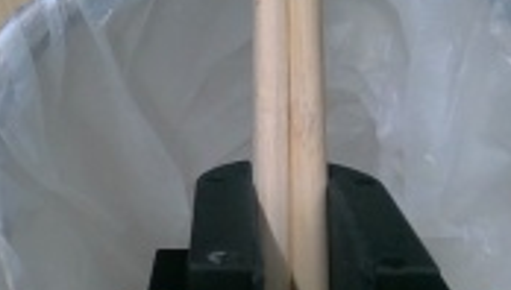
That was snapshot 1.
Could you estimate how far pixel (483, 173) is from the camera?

~26.3cm

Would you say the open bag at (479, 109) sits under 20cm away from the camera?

no

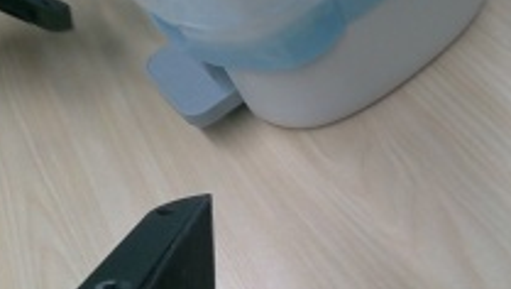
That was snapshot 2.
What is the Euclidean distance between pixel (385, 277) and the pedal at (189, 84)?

~15.7cm

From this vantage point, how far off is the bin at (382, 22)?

~25.5cm

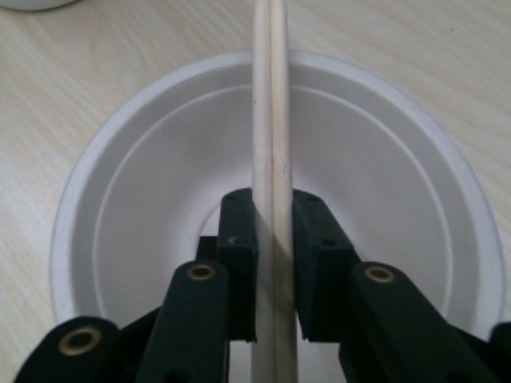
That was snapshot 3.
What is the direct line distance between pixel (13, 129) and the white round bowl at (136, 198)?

~8.7cm

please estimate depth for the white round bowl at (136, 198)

~12.4cm

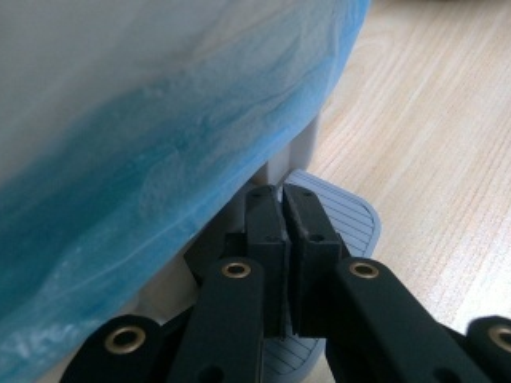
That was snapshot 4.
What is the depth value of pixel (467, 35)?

~19.2cm

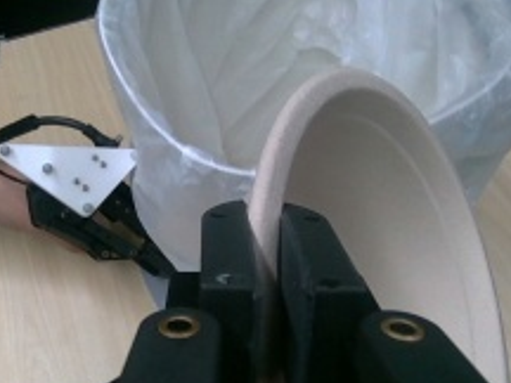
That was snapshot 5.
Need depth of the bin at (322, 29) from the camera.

~38.1cm

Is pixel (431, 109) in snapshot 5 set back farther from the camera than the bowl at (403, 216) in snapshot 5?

yes

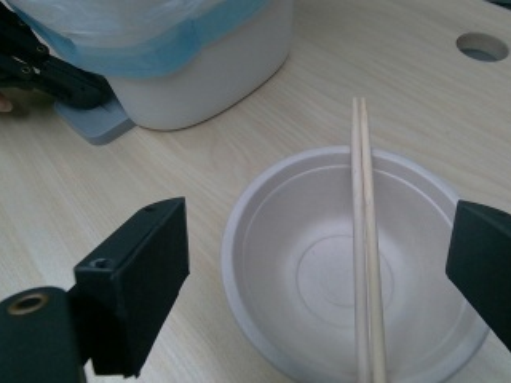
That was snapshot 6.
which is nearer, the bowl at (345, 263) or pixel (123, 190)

the bowl at (345, 263)

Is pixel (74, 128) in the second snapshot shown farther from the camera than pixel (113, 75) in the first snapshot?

yes

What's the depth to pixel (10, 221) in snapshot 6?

~24.9cm

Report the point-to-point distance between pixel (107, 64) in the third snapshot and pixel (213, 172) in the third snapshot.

~8.4cm

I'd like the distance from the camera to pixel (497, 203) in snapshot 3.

~15.6cm

